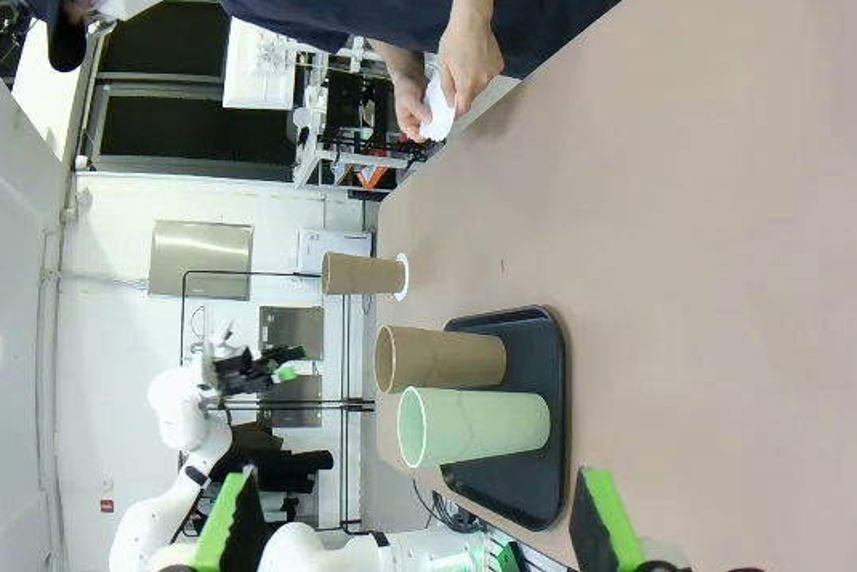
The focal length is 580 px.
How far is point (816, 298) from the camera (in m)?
0.32
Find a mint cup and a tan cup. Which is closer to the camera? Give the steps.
Mint cup: at (444, 425), depth ≈ 58.1 cm
Tan cup: at (412, 356), depth ≈ 68.3 cm
Depths: 58.1 < 68.3
Answer: mint cup
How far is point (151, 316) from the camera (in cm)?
431.0
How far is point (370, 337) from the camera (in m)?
4.63
